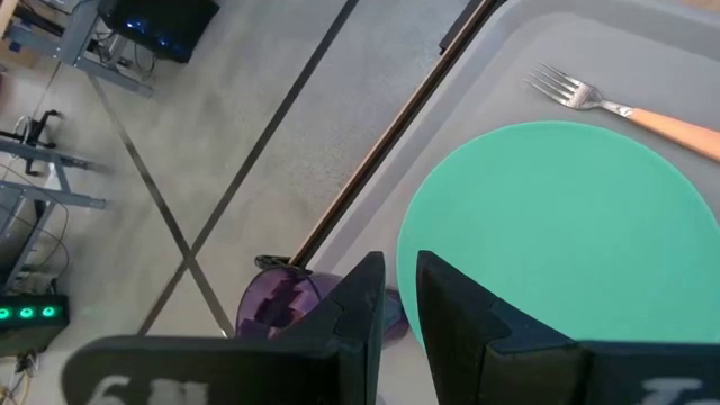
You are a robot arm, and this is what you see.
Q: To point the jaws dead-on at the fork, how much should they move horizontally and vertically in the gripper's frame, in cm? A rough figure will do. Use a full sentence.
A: In the wrist camera view, aligning the jaws with the fork takes a move of 18 cm to the right and 4 cm up.
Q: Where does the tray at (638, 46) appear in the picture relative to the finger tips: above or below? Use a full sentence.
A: In the picture, the tray at (638, 46) is above the finger tips.
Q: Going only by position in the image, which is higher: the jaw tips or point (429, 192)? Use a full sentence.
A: Point (429, 192) is higher in the image.
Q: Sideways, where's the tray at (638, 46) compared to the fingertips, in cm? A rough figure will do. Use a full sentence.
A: To line the gripper up with the tray, it needs to move 23 cm to the right.
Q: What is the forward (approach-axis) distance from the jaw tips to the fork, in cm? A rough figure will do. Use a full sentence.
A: In the gripper's forward direction, the gap from the tips to the fork measures 26 cm.
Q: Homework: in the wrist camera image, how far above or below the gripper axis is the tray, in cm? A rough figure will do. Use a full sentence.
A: In the eye-in-hand camera, the up/down gap between the gripper's aim and the tray is 8 cm up.
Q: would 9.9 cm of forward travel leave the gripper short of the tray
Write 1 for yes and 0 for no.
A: 1
